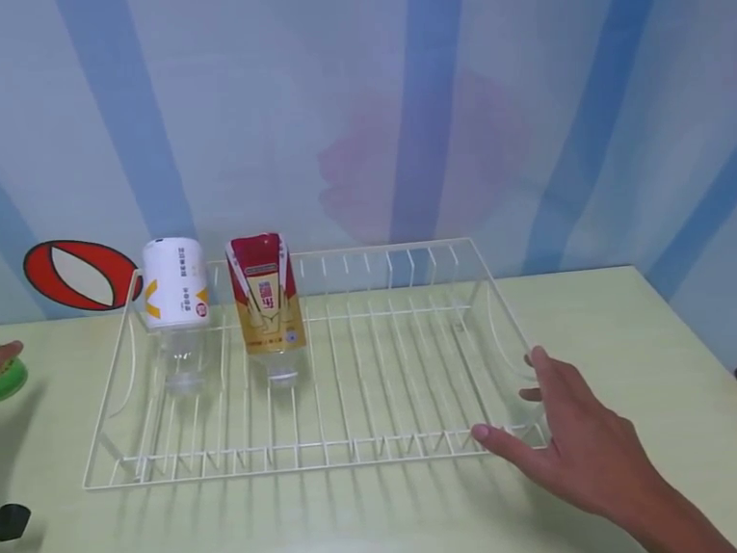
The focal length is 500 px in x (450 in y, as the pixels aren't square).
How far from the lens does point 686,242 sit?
0.67 metres

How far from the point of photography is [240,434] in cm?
52.3

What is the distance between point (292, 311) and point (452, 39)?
31.2cm

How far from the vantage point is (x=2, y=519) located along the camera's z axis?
1.231 feet

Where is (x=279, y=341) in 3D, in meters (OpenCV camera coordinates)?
(-0.090, 0.072, 0.496)

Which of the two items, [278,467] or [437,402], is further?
[437,402]

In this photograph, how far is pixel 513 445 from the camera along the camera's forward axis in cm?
39.1

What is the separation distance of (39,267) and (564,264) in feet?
2.27

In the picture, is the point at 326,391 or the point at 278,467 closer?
the point at 278,467

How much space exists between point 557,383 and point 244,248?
318 mm

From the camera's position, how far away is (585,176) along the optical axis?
631 millimetres

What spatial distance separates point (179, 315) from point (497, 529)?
37.5 centimetres

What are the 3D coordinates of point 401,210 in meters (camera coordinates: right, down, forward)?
(0.037, -0.086, 0.603)

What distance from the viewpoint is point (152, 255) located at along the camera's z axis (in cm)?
50.0

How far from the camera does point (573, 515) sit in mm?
484

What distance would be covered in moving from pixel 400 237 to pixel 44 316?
490 mm

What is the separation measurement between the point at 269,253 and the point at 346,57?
211mm

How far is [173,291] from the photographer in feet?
1.60

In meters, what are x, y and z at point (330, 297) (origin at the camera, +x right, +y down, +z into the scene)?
(-0.047, 0.028, 0.608)

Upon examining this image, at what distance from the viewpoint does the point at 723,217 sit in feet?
2.00
